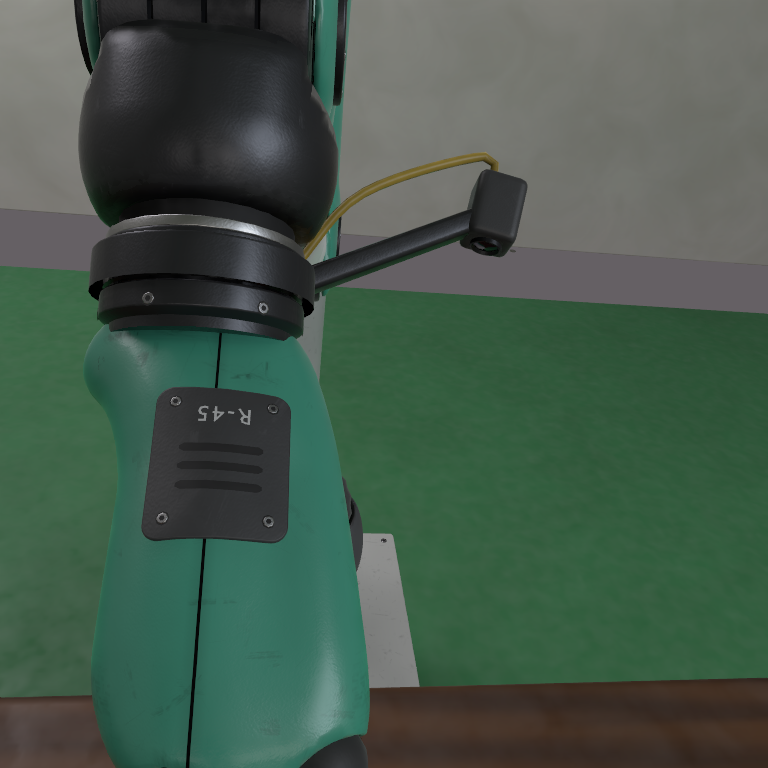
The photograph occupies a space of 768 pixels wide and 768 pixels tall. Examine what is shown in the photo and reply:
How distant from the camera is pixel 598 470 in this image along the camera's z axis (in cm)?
210.4

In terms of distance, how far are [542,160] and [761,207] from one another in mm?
1322

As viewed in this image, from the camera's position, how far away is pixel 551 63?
3.390m

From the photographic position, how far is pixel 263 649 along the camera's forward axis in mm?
156

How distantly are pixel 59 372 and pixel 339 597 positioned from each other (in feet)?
7.568

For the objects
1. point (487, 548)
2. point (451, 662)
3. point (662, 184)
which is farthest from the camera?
point (662, 184)

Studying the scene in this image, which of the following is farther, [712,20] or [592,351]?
[712,20]

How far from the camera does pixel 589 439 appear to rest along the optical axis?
7.375 feet

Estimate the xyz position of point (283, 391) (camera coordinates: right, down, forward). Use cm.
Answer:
(-2.7, 0.2, 19.1)

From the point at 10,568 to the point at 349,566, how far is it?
1613 millimetres

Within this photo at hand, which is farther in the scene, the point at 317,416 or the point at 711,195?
the point at 711,195

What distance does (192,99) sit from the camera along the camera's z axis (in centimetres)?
18.0

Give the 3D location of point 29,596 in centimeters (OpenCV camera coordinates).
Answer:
(-74.5, 44.6, 147.0)

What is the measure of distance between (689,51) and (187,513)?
13.052 ft

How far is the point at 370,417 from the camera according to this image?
221.3cm

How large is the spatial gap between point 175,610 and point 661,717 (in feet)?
1.303

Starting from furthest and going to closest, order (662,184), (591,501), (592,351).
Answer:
(662,184)
(592,351)
(591,501)

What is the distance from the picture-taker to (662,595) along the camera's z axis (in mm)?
1683

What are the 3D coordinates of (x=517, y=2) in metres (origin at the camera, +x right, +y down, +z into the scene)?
(0.618, -1.765, 3.237)

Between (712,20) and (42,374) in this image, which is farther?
(712,20)

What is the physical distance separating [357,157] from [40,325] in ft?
5.783

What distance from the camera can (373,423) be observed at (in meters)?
2.185

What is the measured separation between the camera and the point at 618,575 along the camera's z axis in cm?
172.5
